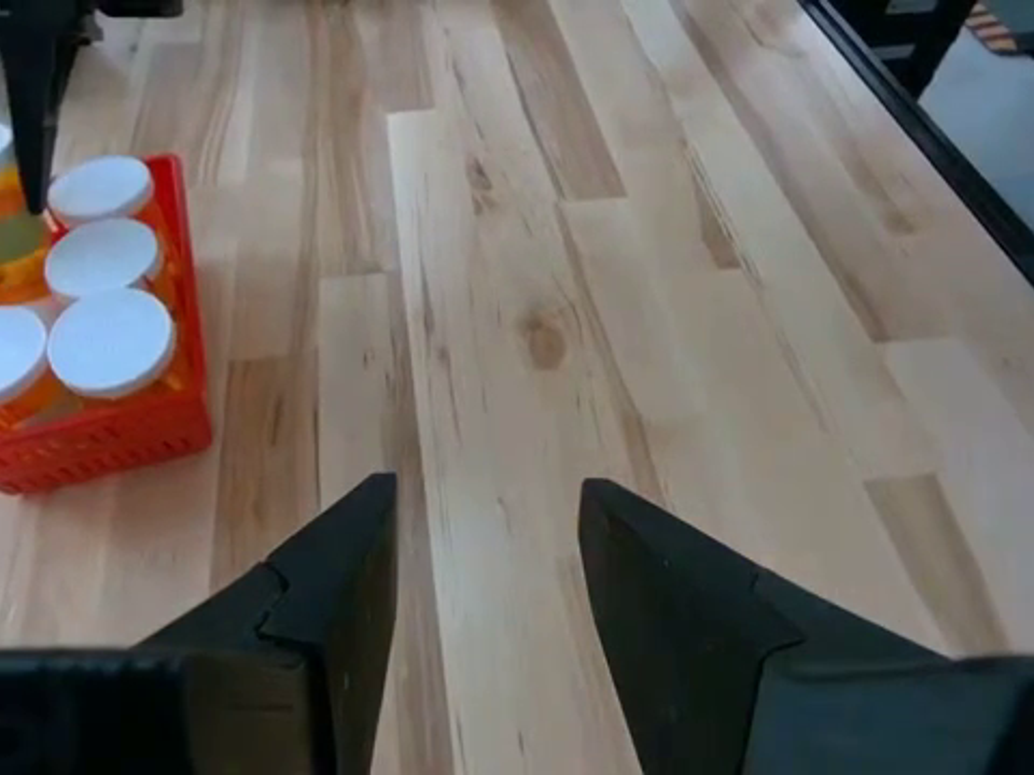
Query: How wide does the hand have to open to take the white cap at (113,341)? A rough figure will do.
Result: ~0.04 m
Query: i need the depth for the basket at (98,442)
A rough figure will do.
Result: ~0.27 m
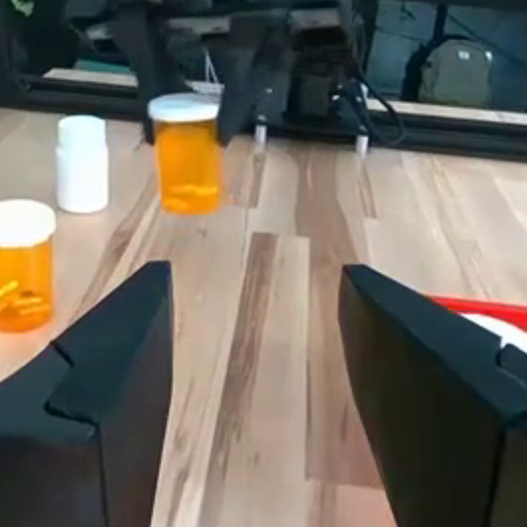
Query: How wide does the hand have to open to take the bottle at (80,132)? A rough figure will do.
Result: ~0.04 m
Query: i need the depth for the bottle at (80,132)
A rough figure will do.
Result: ~0.50 m
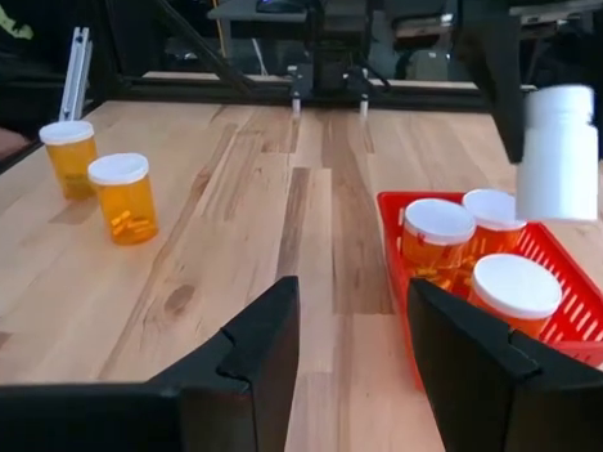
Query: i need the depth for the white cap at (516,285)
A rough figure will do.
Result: ~0.22 m
